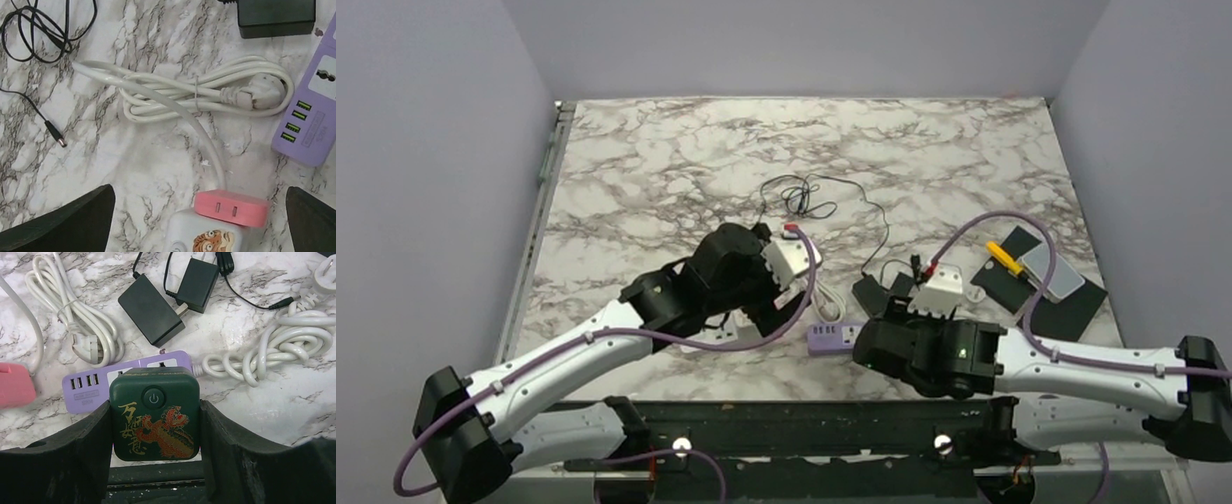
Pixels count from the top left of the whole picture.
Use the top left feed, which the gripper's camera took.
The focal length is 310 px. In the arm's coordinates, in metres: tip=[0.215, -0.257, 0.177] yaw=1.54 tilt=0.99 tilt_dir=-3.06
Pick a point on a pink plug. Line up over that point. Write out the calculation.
Pink plug: pixel (232, 209)
Where the gripper would land: (229, 189)
Gap right in the image ≈ 0.006 m
Gap up in the image ≈ -0.014 m
Image right, in the arm's axes = (cos(yaw), sin(yaw)) = (cos(1.54), sin(1.54)) = (0.031, 1.000)
Image up, in the arm's axes = (-sin(yaw), cos(yaw)) = (-1.000, 0.031)
Move = gap right * image right + gap up * image up = 0.006 * (0.031, 1.000) + (-0.014) * (-1.000, 0.031) = (0.014, 0.006) m
Goal = tip + move = (0.215, -0.257) + (0.014, 0.006) = (0.229, -0.251) m
Length of the move = sqrt(0.014^2 + 0.006^2) = 0.015 m
Already lined up (within 0.02 m)? 0.015 < 0.02, so yes
